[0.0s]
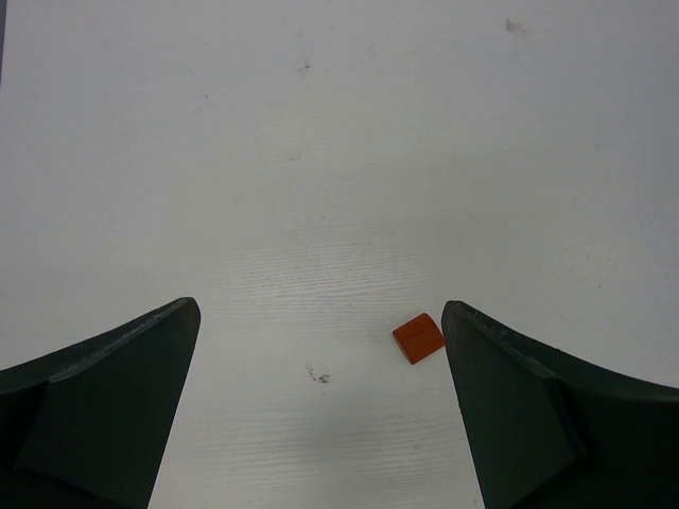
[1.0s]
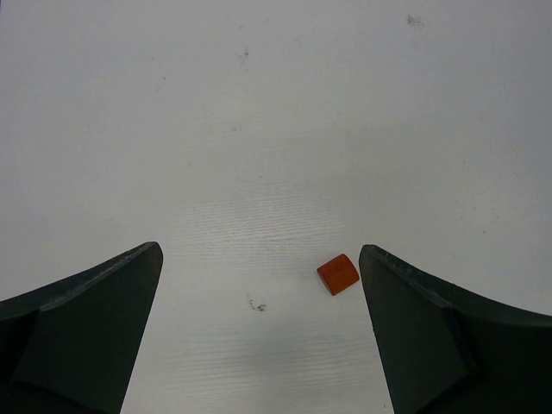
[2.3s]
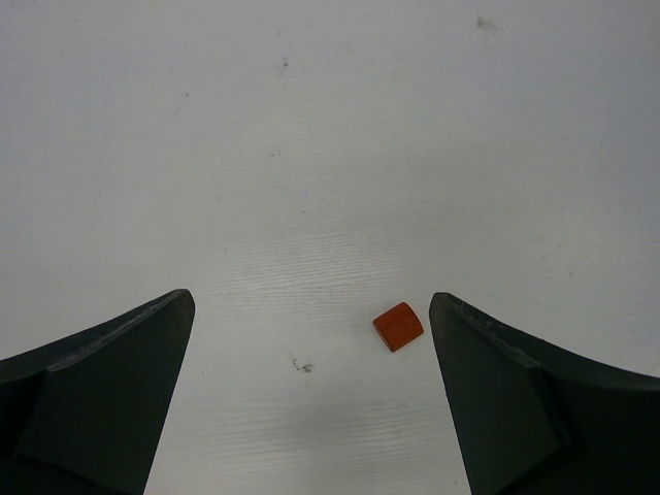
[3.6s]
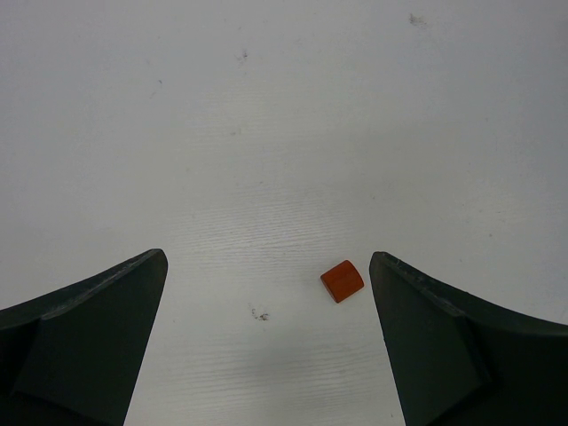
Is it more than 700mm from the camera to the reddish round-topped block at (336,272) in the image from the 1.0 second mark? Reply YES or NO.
NO.
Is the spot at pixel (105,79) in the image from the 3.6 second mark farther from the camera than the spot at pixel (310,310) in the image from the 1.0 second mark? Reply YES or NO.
YES.
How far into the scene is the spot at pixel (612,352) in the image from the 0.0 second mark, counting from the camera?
~317mm.
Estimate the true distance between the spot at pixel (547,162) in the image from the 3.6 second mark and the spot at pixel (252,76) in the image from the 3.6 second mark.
~312mm.
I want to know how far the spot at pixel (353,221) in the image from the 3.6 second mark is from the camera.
~336mm.
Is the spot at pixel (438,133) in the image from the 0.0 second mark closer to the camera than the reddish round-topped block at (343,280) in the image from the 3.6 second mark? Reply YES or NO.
NO.
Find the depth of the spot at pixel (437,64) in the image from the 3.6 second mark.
~365mm.
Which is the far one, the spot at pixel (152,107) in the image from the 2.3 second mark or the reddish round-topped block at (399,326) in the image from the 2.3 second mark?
The spot at pixel (152,107) in the image from the 2.3 second mark.
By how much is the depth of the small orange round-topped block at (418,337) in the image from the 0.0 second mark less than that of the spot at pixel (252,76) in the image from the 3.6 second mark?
60mm.
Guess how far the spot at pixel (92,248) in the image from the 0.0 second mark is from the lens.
~348mm.
